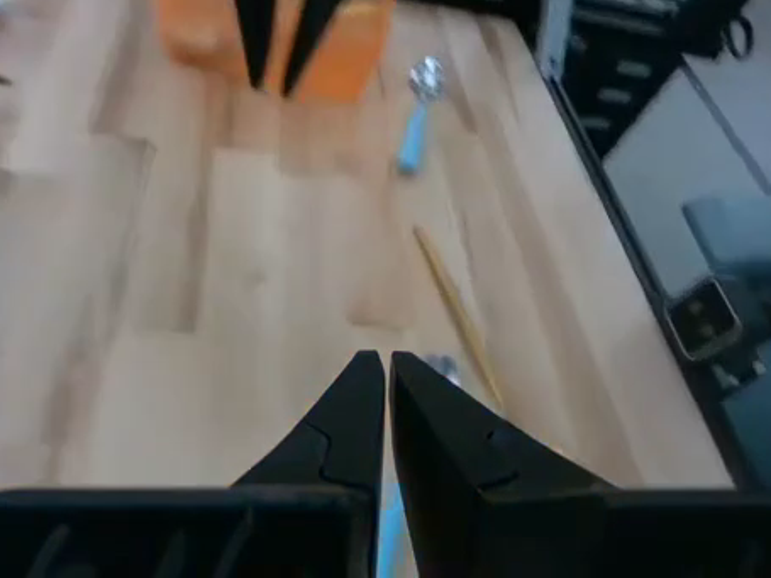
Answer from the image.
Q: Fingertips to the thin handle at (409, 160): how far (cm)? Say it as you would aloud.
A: thirty-four centimetres
